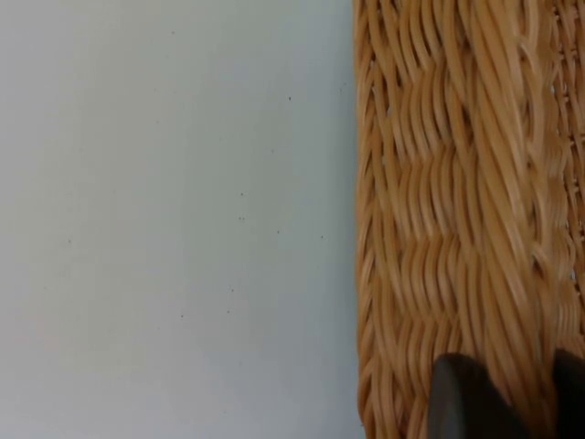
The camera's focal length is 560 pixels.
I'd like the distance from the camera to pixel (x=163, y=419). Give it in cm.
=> around 22.3 cm
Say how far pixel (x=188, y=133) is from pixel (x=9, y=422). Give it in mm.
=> around 134 mm
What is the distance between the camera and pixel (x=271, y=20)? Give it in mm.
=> around 265 mm
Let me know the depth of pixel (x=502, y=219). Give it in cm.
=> around 11.7 cm
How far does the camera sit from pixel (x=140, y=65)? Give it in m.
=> around 0.245 m
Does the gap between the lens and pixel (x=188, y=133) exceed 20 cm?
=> yes
